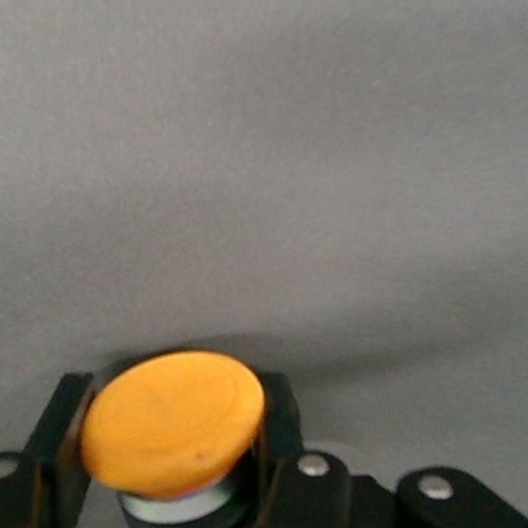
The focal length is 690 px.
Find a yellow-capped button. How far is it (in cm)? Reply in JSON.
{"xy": [166, 430], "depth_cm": 14.3}
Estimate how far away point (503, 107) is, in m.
0.154
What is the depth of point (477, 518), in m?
0.101
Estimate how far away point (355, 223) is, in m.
0.160
